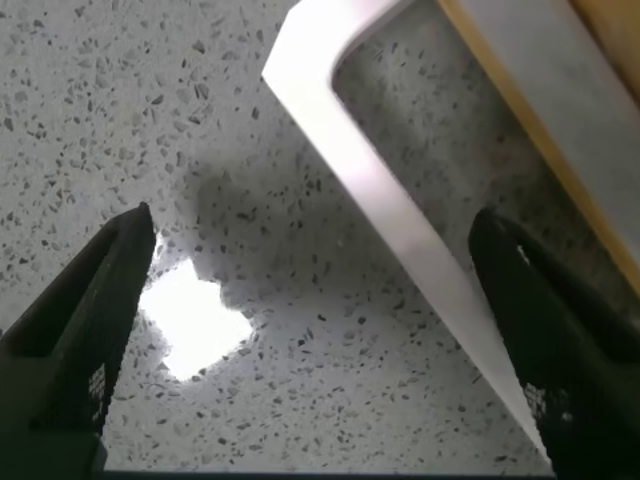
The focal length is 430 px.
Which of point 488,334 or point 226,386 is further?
point 226,386

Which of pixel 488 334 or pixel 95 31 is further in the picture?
pixel 95 31

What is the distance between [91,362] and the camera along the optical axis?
3.22 inches

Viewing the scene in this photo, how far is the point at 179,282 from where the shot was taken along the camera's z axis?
153 mm

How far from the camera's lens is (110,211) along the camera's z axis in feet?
0.485

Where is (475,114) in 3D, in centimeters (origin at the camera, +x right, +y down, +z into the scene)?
(5.0, -4.1, 14.7)

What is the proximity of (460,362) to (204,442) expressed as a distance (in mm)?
101

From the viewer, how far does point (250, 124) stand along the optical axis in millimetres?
145

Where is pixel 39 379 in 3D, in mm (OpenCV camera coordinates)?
(-47, 23, 67)

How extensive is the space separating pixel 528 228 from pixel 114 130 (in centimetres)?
14.6

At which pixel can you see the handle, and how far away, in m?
(388, 212), 0.109 m

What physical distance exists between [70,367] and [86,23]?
120mm

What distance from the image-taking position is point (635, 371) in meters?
0.081

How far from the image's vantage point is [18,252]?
0.490 feet

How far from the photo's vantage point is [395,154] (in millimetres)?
148

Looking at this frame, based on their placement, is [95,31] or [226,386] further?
[226,386]

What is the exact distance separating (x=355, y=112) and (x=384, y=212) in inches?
2.02

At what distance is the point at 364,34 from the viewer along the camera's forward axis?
10.6cm
